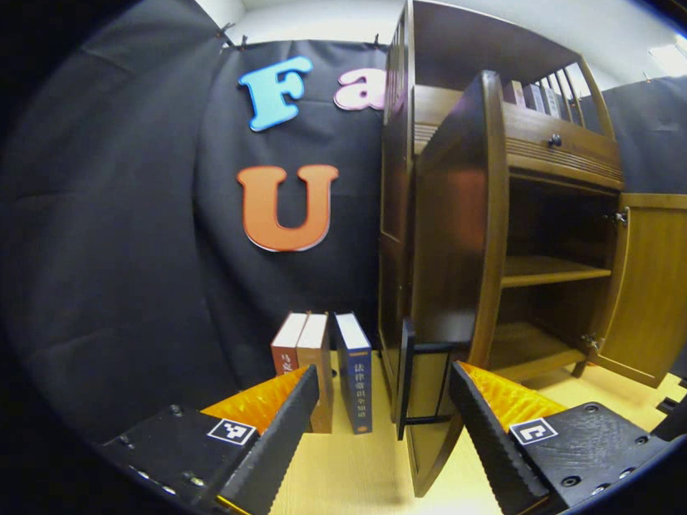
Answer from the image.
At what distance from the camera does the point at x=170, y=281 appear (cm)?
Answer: about 59.5 cm
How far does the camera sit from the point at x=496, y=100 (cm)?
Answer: about 9.6 cm
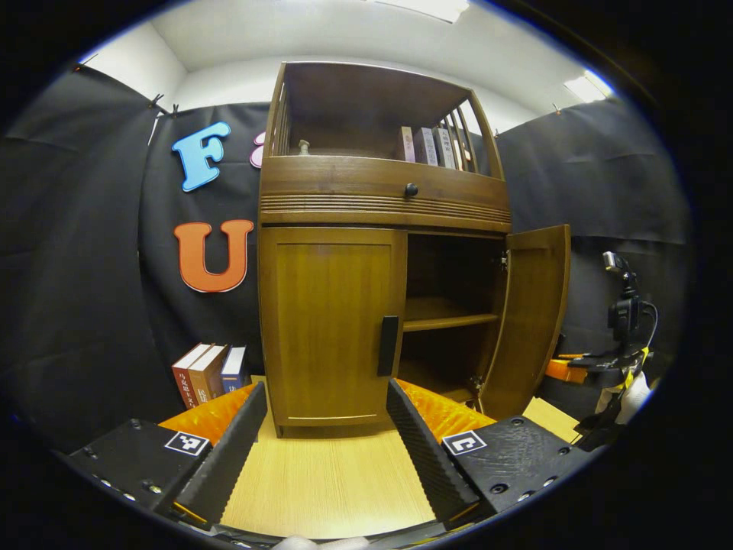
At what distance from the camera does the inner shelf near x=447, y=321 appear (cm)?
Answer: about 51.2 cm
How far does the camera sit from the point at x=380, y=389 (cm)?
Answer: about 48.5 cm
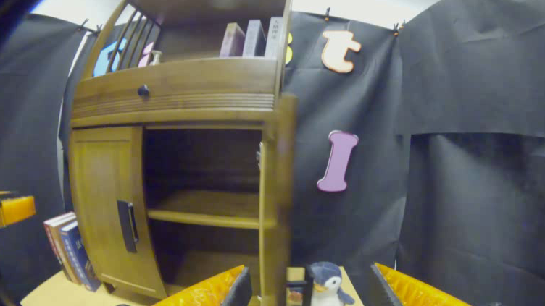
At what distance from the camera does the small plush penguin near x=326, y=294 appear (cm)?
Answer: about 48.6 cm
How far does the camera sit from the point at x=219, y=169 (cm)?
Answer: about 76.4 cm
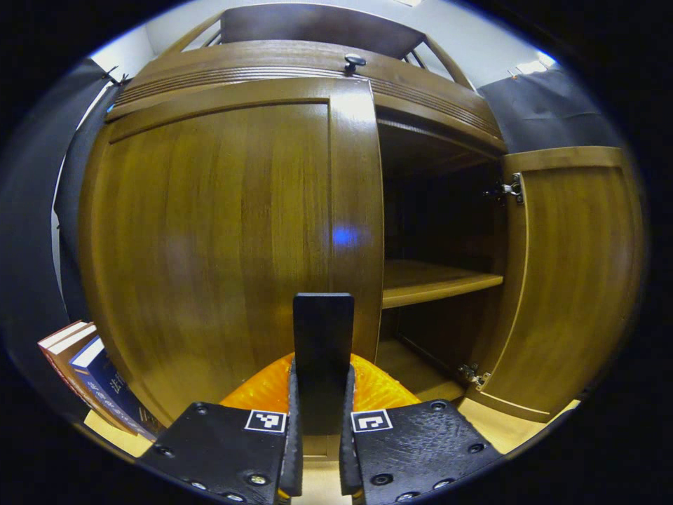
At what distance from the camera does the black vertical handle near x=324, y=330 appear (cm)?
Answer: about 11.0 cm
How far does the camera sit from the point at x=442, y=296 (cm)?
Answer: about 23.4 cm
